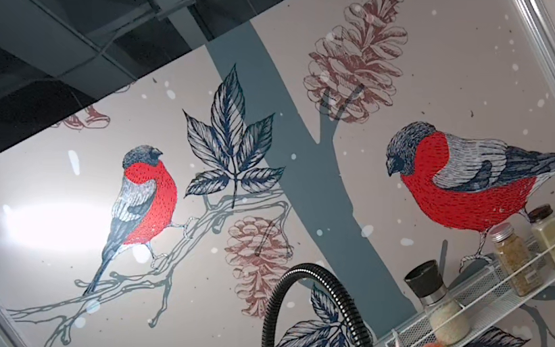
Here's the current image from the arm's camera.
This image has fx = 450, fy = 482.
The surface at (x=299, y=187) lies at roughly eight hundred twenty-eight millimetres from the camera.
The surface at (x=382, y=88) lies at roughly eight hundred twenty-nine millimetres from the camera.
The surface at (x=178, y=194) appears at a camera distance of eight hundred thirty-eight millimetres.
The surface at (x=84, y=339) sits eight hundred twenty-six millimetres from the camera.
